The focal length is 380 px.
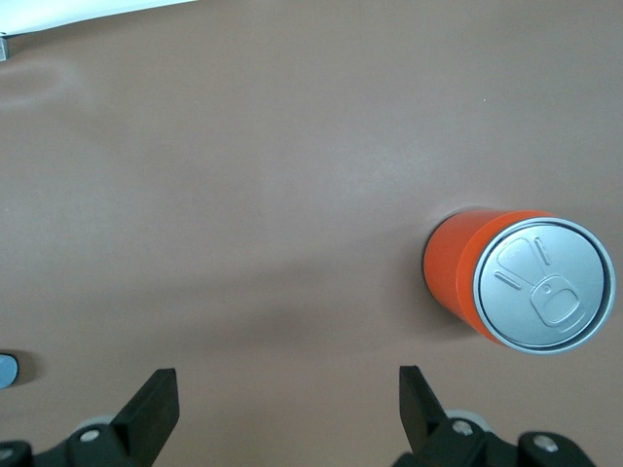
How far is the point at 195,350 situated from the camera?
0.664 metres

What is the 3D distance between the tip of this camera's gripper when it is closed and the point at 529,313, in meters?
0.390

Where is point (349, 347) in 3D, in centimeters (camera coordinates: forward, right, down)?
(65.3, 6.2, 19.6)

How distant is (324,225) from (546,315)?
34.4 centimetres

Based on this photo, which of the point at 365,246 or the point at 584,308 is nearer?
the point at 584,308

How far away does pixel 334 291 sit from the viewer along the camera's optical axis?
64.8cm

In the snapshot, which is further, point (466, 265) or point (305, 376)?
point (305, 376)

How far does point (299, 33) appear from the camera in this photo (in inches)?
24.46

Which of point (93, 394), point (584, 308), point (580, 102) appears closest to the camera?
point (584, 308)

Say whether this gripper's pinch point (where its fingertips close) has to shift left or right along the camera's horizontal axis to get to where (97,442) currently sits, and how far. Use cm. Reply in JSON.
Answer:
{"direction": "left", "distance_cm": 4.8}

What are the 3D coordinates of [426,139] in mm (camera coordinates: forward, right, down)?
(625, 188, -159)

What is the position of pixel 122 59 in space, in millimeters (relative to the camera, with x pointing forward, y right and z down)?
(636, -327, -299)

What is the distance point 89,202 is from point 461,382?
0.722 m

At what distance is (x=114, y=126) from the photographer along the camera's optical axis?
644 mm

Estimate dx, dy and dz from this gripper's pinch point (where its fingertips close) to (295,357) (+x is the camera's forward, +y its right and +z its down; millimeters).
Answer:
(494, -22, 155)

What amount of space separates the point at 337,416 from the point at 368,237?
32.1cm

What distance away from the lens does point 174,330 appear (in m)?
0.663

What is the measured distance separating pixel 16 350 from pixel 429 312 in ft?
2.440

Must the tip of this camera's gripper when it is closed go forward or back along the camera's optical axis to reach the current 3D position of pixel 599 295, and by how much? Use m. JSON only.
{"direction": "forward", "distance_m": 0.279}

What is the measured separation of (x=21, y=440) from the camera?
68.7cm

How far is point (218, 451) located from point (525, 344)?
54.8 cm

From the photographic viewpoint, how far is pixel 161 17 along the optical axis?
0.629 m

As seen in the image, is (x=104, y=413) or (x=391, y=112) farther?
(x=104, y=413)

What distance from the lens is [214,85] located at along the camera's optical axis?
0.633 m

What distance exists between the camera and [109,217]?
2.149 feet

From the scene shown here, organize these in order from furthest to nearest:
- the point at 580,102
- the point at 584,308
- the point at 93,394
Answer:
the point at 93,394 → the point at 580,102 → the point at 584,308

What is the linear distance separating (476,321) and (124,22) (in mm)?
722
